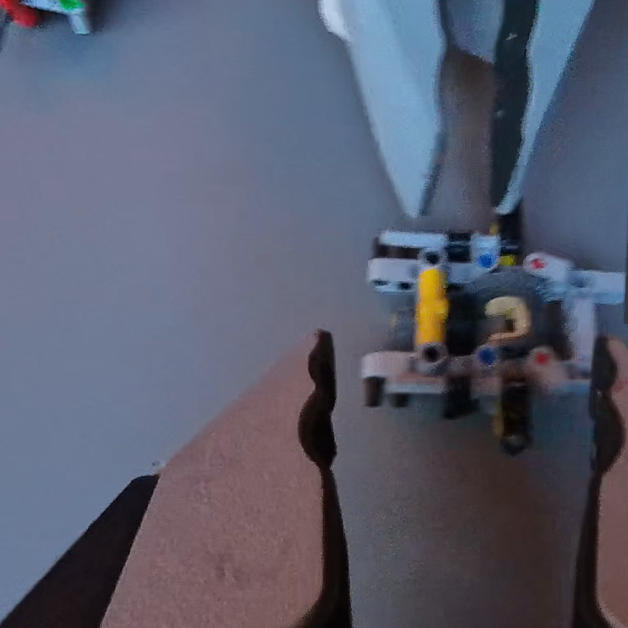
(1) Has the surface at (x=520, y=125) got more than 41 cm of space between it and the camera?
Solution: No.
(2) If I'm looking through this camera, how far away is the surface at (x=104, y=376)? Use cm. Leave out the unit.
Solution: 19.1
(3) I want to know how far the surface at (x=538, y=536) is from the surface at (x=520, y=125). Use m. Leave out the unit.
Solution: 0.121
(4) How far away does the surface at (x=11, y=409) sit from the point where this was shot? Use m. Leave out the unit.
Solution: 0.186
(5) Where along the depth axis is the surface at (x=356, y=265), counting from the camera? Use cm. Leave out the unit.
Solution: 21.4
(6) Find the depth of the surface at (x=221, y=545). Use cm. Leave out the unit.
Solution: 8.2
